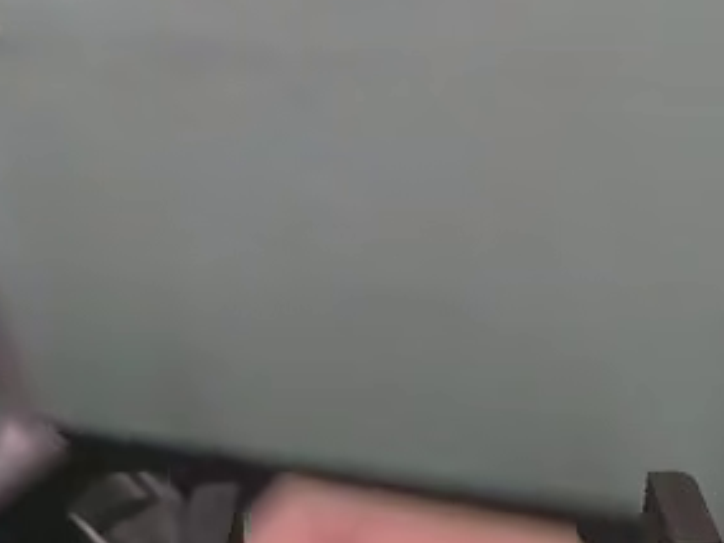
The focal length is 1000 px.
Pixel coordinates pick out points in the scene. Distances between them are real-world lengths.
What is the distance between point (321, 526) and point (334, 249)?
0.419 m

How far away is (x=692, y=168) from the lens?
0.635 m

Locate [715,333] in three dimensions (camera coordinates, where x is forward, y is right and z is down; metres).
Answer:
(0.669, 0.235, 0.041)

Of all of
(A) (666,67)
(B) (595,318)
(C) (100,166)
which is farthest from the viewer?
(C) (100,166)

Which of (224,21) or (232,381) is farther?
(232,381)

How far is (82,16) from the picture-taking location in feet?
2.568

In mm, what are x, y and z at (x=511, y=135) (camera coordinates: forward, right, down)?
(676, 102, -93)

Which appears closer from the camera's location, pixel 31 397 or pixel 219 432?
pixel 31 397

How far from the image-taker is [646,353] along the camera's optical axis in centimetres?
69.6

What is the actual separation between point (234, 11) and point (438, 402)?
0.333 metres

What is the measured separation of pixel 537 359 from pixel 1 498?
384mm

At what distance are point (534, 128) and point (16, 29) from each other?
17.32 inches

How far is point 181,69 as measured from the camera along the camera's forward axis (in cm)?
76.4

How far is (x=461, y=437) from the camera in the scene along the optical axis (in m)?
0.784

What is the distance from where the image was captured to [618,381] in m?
0.712

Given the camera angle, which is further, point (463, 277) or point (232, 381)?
point (232, 381)

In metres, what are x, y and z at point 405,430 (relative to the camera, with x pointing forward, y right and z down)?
(0.804, 0.034, 0.123)

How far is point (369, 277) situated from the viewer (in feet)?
2.508

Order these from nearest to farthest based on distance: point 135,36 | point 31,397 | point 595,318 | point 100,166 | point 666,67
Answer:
1. point 31,397
2. point 666,67
3. point 595,318
4. point 135,36
5. point 100,166

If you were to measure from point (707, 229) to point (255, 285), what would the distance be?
353 millimetres

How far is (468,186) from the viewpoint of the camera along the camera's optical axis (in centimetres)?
70.4

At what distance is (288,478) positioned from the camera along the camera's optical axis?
493 millimetres

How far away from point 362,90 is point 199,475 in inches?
12.58
